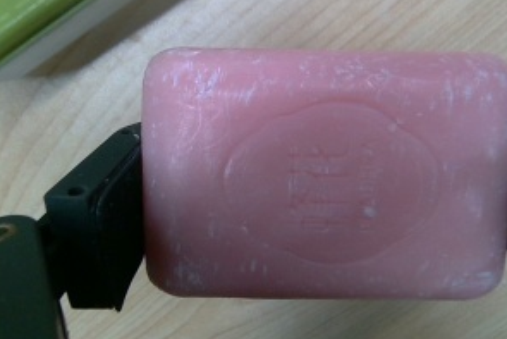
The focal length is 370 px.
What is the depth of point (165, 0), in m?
0.134
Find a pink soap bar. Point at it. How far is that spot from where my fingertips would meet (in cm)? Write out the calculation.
Where the fingertips would meet: pixel (314, 155), depth ~ 11.2 cm
Pink soap bar: pixel (329, 157), depth ~ 7.1 cm
Ahead = object depth - fingertip depth = 7.1 - 11.2 = -4.1 cm
Right of the fingertips ~ -0.1 cm
Down from the fingertips ~ -0.2 cm
Total distance = sqrt(ahead**2 + right**2 + down**2) = sqrt((-4.1)**2 + (-0.1)**2 + (-0.2)**2) = 4.1 cm
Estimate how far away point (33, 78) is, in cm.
13.9
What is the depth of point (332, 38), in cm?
13.6
